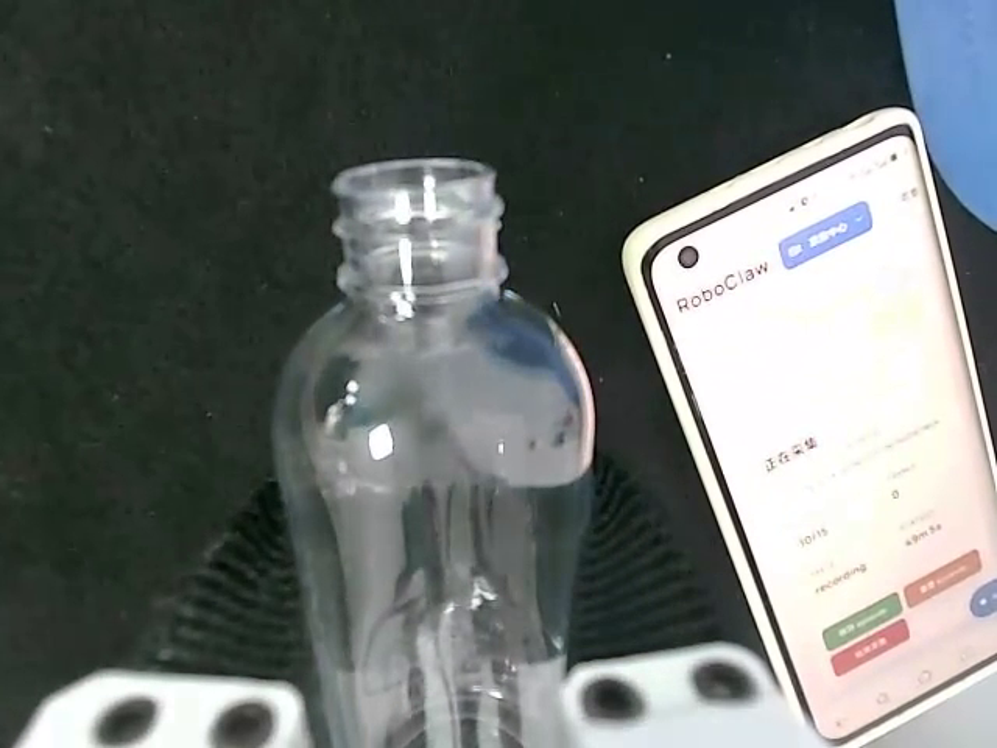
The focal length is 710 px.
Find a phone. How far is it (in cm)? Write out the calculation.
Position in the image: (793, 435)
Edges: (708, 488), (978, 387)
Apparent span = √((978 − 708)² + (488 − 387)²) = 288 px
Real span ≈ 7.4 cm
Distance from the camera = focal length × real span ÷ apparent span = 710 × 7.4 ÷ 288 = 18.2 cm
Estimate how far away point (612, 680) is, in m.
0.079
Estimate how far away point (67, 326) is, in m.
0.146
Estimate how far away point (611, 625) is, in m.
0.089
